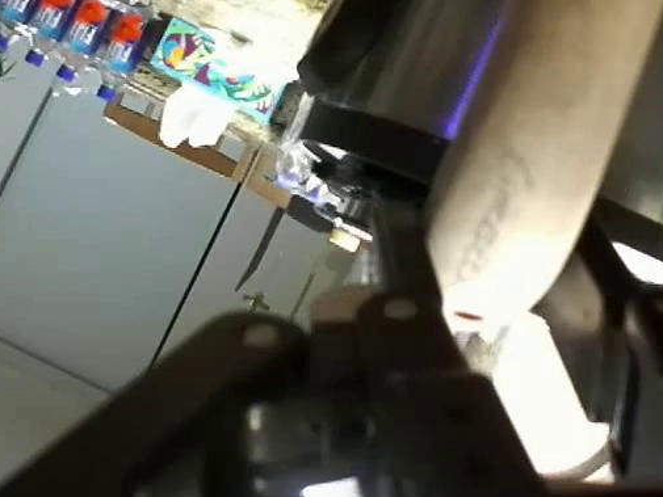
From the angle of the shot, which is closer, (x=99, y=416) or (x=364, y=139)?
(x=99, y=416)

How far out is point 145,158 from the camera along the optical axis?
5146 mm

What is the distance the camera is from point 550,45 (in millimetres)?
145

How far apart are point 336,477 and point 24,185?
5327 mm

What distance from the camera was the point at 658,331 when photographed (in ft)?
0.415

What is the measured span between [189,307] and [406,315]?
522.1 centimetres

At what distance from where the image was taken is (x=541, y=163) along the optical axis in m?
0.150

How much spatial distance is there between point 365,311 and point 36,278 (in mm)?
5362

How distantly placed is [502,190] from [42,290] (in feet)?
17.552

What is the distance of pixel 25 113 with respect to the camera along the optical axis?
5092 millimetres

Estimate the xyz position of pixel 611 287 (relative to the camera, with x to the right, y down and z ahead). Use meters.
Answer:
(0.041, 0.006, 0.142)

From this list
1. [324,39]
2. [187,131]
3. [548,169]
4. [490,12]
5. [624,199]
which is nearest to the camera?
[548,169]

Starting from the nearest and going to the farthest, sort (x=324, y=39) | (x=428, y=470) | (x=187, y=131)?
1. (x=428, y=470)
2. (x=324, y=39)
3. (x=187, y=131)

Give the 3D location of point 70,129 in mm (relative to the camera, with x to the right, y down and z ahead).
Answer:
(-1407, -645, 5124)

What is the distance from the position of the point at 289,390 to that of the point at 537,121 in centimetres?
6.0

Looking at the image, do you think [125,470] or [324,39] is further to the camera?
[324,39]

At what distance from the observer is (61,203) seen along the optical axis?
5188 millimetres

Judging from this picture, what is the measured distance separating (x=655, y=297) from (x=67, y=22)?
1.686 m

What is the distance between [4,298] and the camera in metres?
5.252

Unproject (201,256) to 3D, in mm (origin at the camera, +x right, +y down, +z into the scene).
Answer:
(-710, 39, 5245)

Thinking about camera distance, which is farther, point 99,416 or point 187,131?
point 187,131

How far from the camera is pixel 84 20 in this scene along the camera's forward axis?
1684mm

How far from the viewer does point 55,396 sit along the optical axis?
5.330 metres
